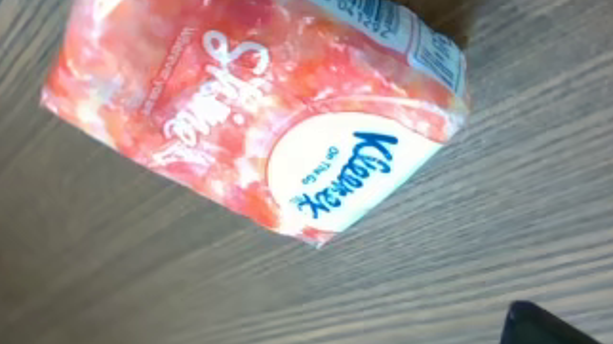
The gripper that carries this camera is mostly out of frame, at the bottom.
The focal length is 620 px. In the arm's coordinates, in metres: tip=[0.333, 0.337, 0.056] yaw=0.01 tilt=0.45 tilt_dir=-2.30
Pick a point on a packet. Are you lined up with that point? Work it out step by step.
Packet: pixel (265, 82)
Where the gripper would land: (300, 143)
Offset right in the image ≈ -0.008 m
Offset up in the image ≈ 0.014 m
Image right, in the arm's axes = (cos(yaw), sin(yaw)) = (cos(0.01), sin(0.01)) = (1.000, 0.010)
Image up, in the arm's axes = (-sin(yaw), cos(yaw)) = (-0.010, 1.000)
Move = offset right × image right + offset up × image up = -0.008 × (1.000, 0.010) + 0.014 × (-0.010, 1.000) = (-0.008, 0.014) m
Goal = tip + move = (0.333, 0.337) + (-0.008, 0.014) = (0.325, 0.351) m
Length of the move = √((-0.008)² + 0.014²) = 0.016 m
Lined up (within 0.02 m)? 0.016 < 0.02, so yes
